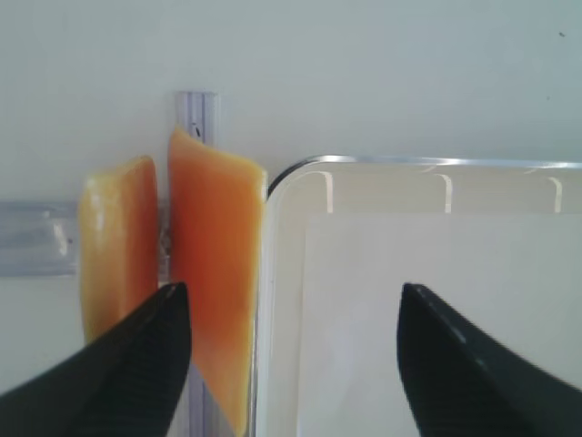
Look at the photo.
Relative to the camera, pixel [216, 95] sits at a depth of 20.0 cm.
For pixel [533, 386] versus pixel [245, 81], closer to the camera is pixel [533, 386].
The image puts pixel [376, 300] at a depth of 23.6 cm.
